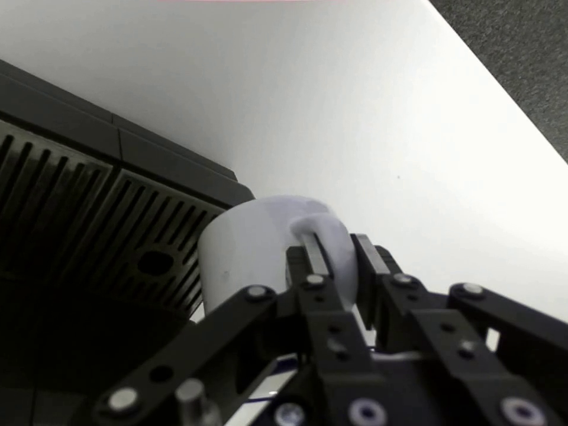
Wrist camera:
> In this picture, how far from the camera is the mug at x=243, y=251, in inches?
about 6.9 in
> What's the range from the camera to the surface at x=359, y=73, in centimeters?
about 29.9 cm
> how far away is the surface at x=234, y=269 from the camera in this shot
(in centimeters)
about 17.5 cm
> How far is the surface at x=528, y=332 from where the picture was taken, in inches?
about 4.3 in
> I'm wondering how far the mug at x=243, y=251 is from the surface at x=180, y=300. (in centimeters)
about 9.9 cm
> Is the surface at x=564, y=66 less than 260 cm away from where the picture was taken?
yes
